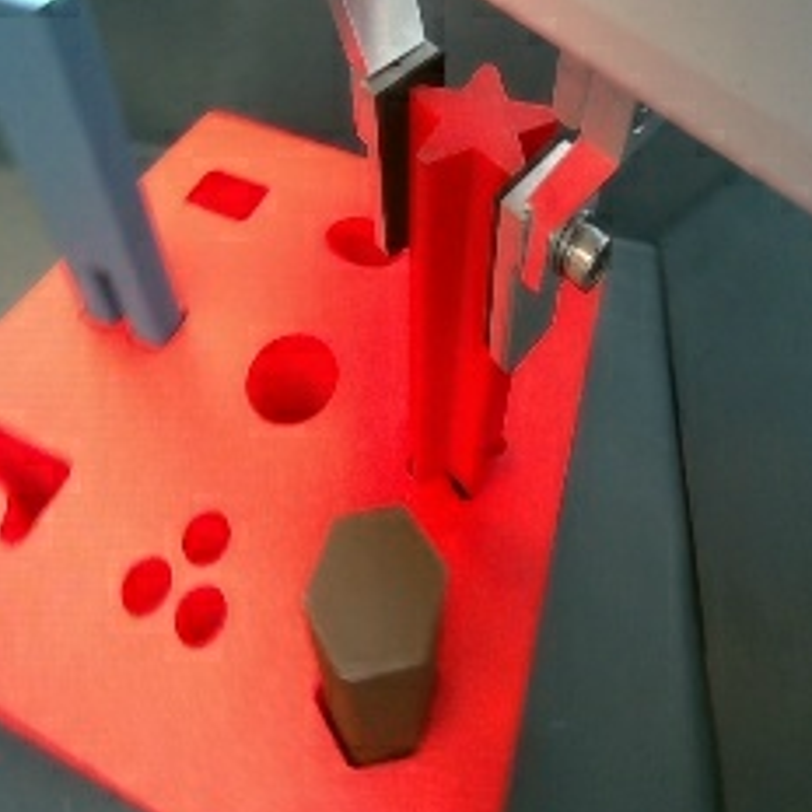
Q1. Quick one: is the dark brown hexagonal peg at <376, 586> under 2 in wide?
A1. yes

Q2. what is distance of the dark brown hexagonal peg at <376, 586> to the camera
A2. 12.2 cm

